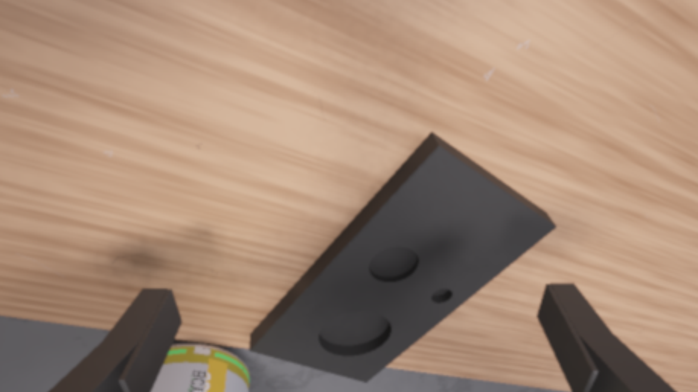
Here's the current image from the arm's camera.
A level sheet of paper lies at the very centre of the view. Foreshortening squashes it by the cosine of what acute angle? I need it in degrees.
Approximately 37°.

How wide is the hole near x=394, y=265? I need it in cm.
Approximately 2.0 cm.

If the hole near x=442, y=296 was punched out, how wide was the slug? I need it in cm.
Approximately 0.9 cm.

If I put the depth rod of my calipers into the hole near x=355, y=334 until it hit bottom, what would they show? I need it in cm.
Approximately 0.6 cm.

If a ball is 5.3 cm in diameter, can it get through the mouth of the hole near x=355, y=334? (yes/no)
No.

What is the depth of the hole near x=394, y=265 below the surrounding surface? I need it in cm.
Approximately 0.3 cm.

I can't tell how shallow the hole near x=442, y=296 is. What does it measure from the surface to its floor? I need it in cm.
Approximately 0.5 cm.

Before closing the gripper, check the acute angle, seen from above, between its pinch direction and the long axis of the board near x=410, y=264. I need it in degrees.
Approximately 52°.

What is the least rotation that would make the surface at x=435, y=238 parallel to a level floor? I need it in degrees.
Approximately 0°.

